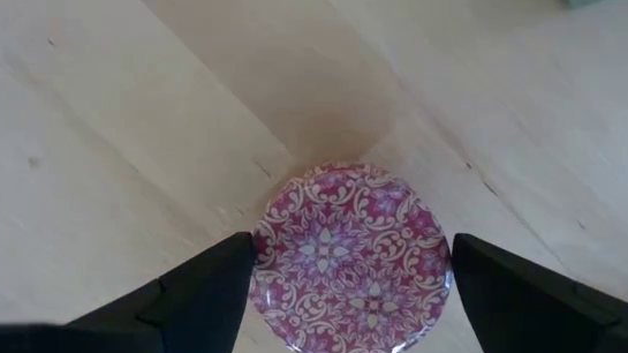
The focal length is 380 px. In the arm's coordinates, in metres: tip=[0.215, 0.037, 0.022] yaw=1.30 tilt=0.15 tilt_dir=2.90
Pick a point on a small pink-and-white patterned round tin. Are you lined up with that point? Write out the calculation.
Small pink-and-white patterned round tin: at (350, 261)
Going straight down, the gripper lands at: (357, 248)
Error right in the picture: about -0.003 m
Error up in the picture: about -0.002 m
Picture right, in the arm's axes = (cos(yaw), sin(yaw)) = (cos(1.30), sin(1.30)) = (0.267, 0.964)
Picture up, in the arm's axes = (-sin(yaw), cos(yaw)) = (-0.964, 0.267)
Move = error right * picture right + error up * picture up = -0.003 * (0.267, 0.964) + (-0.002) * (-0.964, 0.267) = (0.001, -0.003) m
Target = tip + move = (0.215, 0.037) + (0.001, -0.003) = (0.216, 0.034) m
Distance to move = sqrt(0.001^2 + (-0.003)^2) = 0.003 m
Lined up (within 0.02 m)? 0.003 < 0.02, so yes
